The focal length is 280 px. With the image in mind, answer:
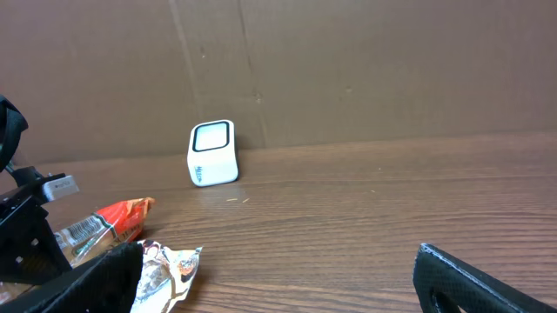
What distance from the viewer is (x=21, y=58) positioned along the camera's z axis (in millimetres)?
685

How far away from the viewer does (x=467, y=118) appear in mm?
558

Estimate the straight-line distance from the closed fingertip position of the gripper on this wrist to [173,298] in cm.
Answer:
24.0

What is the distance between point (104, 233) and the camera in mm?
366

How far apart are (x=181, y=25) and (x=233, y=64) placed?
0.131 metres

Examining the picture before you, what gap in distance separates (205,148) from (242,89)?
0.539 feet

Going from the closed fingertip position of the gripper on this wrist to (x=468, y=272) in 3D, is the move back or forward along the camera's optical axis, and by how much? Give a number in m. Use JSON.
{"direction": "back", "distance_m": 0.024}

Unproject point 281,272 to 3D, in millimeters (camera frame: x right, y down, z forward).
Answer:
(6, 136, 326)

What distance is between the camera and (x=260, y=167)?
58.2 cm

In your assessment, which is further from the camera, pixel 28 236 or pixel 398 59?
pixel 398 59

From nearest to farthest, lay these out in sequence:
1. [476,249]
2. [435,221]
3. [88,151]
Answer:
[476,249] → [435,221] → [88,151]

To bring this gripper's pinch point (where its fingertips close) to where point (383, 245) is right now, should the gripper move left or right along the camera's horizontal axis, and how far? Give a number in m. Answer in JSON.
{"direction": "right", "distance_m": 0.130}

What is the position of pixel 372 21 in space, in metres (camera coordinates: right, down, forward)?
(0.177, -0.246, 0.513)

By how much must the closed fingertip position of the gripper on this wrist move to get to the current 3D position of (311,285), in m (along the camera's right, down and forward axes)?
(0.038, 0.106, 0.210)

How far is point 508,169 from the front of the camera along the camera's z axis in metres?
0.444

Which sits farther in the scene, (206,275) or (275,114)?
(275,114)

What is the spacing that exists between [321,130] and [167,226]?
1.203 feet

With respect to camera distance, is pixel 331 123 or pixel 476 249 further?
pixel 331 123

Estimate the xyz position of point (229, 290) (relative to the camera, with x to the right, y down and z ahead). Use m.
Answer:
(-0.052, 0.152, 0.314)

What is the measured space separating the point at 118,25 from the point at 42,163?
509mm

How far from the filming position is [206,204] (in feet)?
1.587

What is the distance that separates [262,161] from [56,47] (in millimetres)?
554

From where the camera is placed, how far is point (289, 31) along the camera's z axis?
0.547 metres

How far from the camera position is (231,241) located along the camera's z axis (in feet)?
1.273

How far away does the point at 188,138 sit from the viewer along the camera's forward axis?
2.288 ft

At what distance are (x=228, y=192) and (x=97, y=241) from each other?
0.213 m

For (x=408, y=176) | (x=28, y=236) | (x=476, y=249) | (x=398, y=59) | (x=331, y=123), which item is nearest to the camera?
(x=28, y=236)
